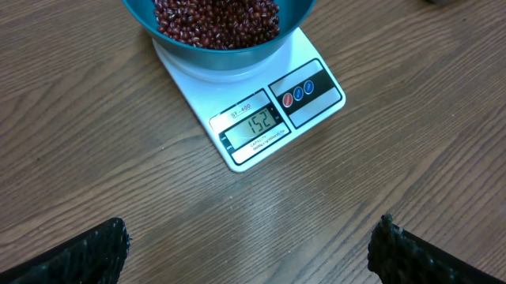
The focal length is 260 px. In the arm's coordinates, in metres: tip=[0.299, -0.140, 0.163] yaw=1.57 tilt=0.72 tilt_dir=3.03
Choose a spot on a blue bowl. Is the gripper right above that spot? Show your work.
Blue bowl: pixel (213, 59)
Where the gripper would land: (236, 218)
Error right in the image: about -0.024 m
Error up in the image: about 0.124 m
Image right, in the arm's axes = (cos(yaw), sin(yaw)) = (cos(1.57), sin(1.57)) = (0.001, 1.000)
Image up, in the arm's axes = (-sin(yaw), cos(yaw)) = (-1.000, 0.001)
Move = error right * image right + error up * image up = -0.024 * (0.001, 1.000) + 0.124 * (-1.000, 0.001) = (-0.124, -0.024) m
New position = tip + move = (0.299, -0.140) + (-0.124, -0.024) = (0.175, -0.164) m
Distance to move = sqrt((-0.124)^2 + (-0.024)^2) = 0.126 m
Lined up (within 0.02 m)? 0.126 >= 0.02, so no
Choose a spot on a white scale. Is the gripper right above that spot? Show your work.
White scale: pixel (258, 103)
Where the gripper would land: (236, 218)
Error right in the image: about 0.019 m
Error up in the image: about 0.116 m
Image right, in the arm's axes = (cos(yaw), sin(yaw)) = (cos(1.57), sin(1.57)) = (0.001, 1.000)
Image up, in the arm's axes = (-sin(yaw), cos(yaw)) = (-1.000, 0.001)
Move = error right * image right + error up * image up = 0.019 * (0.001, 1.000) + 0.116 * (-1.000, 0.001) = (-0.116, 0.019) m
New position = tip + move = (0.299, -0.140) + (-0.116, 0.019) = (0.183, -0.121) m
Distance to move = sqrt((-0.116)^2 + 0.019^2) = 0.118 m
Lined up (within 0.02 m)? 0.118 >= 0.02, so no
